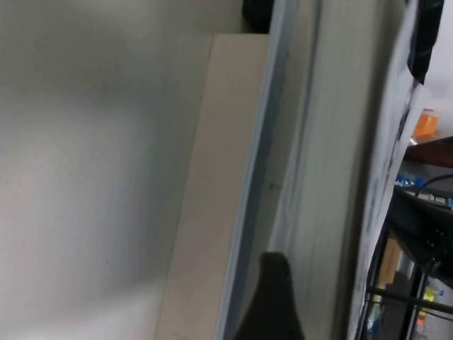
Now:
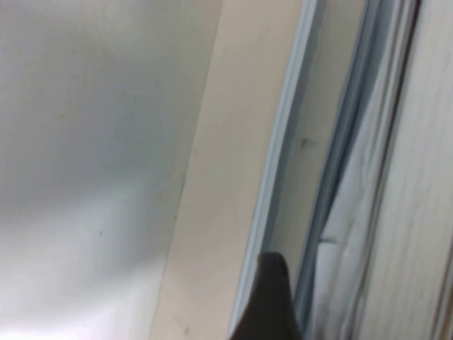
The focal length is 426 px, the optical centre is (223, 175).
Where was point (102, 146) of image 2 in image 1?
[108, 197]
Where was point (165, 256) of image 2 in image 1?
[164, 279]
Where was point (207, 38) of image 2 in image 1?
[194, 106]
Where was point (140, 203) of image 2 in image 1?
[140, 237]
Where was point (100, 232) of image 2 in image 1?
[107, 260]
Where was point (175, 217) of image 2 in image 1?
[171, 247]
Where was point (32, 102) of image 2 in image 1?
[57, 173]
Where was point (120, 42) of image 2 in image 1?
[120, 123]
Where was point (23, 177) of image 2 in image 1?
[51, 223]
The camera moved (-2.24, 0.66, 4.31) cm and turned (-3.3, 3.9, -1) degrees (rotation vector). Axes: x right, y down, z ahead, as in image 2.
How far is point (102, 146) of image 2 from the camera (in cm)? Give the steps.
In image 1: (108, 197)
Lens distortion: small
With the camera's turn undone = (108, 197) rotated by (3.3, -3.9, 1) degrees = (76, 170)
Disparity in x = 76 - 102 = -26 px
Pixels from centre = 76 - 223 = -147 px
Depth = (focal length * move right - pixels from centre * move ahead) / disparity = (426 * (-2.24) - (-147) * 4.31) / (-26) = (-954.24 - (-633.57)) / (-26) = -320.67 / (-26) = 12.3 cm
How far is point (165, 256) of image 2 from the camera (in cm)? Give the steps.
In image 1: (164, 279)
Lens distortion: small
With the camera's turn undone = (164, 279) rotated by (3.3, -3.9, 1) degrees = (133, 253)
Disparity in x = 133 - 165 = -32 px
Pixels from centre = 133 - 223 = -90 px
Depth = (focal length * move right - pixels from centre * move ahead) / disparity = (426 * (-2.24) - (-90) * 4.31) / (-32) = (-954.24 - (-387.9)) / (-32) = -566.34 / (-32) = 17.7 cm
